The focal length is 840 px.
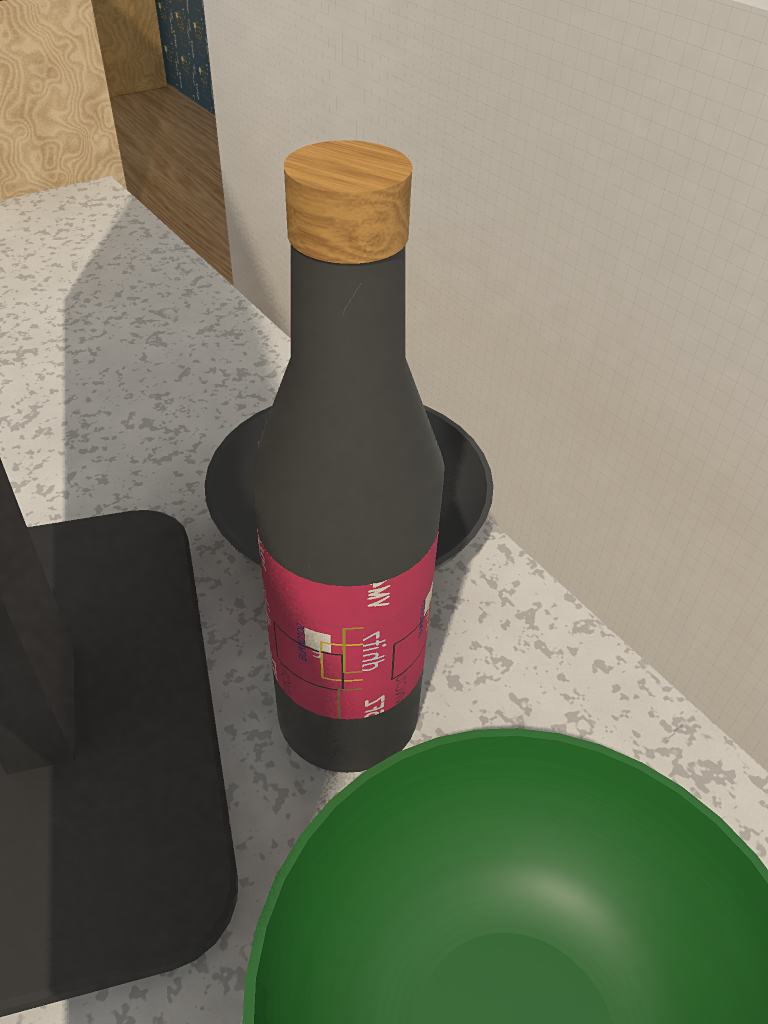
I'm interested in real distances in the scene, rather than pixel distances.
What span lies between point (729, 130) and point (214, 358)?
0.319 meters

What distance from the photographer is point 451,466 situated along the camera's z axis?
43.4 cm

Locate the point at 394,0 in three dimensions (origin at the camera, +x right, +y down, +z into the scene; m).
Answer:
(0.006, -0.314, 0.514)

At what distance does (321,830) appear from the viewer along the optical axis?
0.867 ft

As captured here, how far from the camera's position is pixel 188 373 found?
52.6 cm

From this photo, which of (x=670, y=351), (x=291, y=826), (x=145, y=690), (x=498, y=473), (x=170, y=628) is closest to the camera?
(x=291, y=826)

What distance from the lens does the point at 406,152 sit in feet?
1.846

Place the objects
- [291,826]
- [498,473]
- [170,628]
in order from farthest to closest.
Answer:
1. [498,473]
2. [170,628]
3. [291,826]

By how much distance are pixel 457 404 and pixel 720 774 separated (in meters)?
0.356

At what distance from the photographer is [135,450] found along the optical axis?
472mm

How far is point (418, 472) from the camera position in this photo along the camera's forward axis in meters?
0.242

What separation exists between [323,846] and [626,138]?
1.165ft

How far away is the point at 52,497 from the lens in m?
0.443

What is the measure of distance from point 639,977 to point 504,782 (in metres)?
0.075

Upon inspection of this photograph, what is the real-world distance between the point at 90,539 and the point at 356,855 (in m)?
0.211

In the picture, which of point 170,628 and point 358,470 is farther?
point 170,628

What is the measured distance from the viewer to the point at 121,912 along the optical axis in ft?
0.938

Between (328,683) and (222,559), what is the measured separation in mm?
142

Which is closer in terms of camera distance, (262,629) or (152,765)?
(152,765)

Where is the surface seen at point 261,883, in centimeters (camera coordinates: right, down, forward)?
(-4.4, 13.5, 30.4)

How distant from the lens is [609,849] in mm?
293

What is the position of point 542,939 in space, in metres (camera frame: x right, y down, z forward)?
(0.055, 0.148, 0.289)
